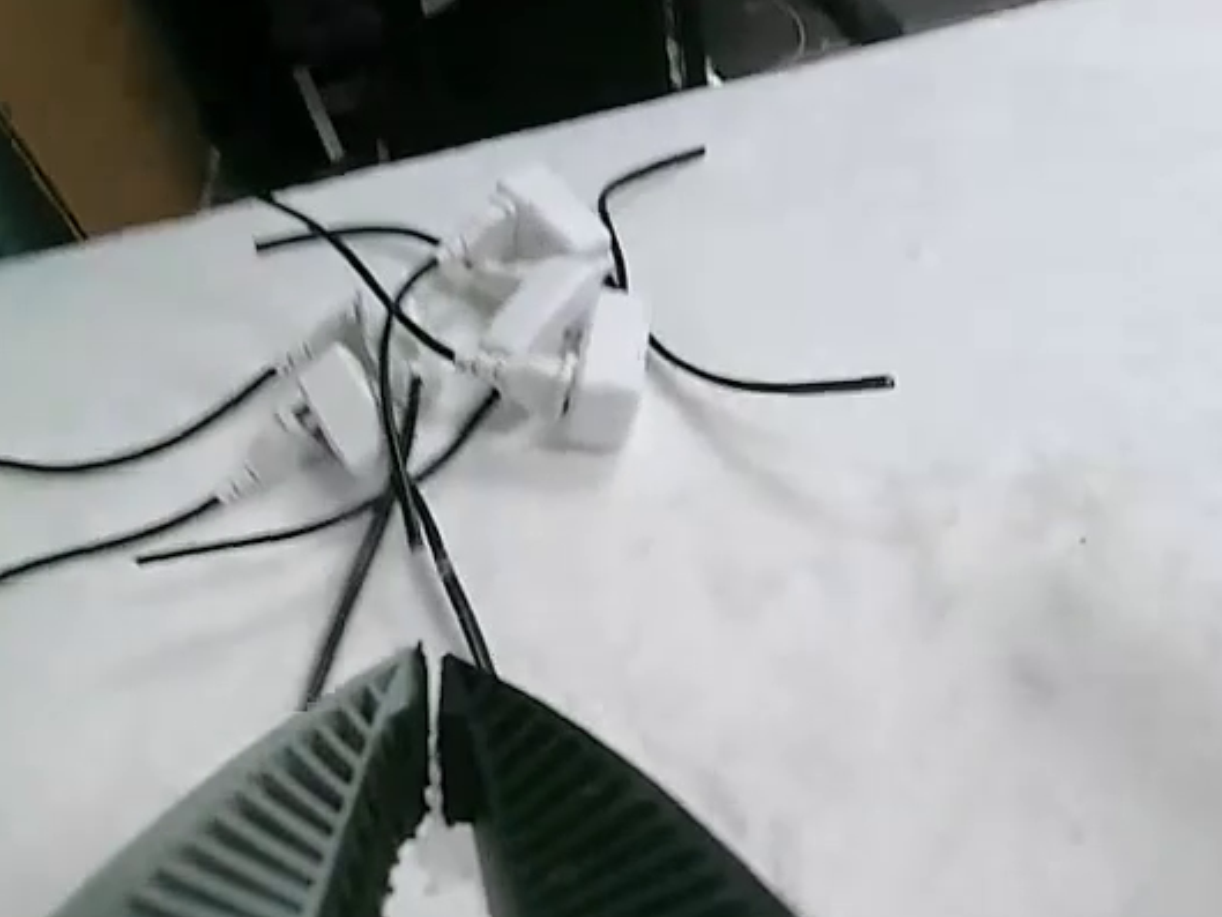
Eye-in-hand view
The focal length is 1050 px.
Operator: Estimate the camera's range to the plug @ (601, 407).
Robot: Close to 32.0 cm.
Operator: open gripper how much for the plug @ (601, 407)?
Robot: The plug @ (601, 407): about 2.1 cm.
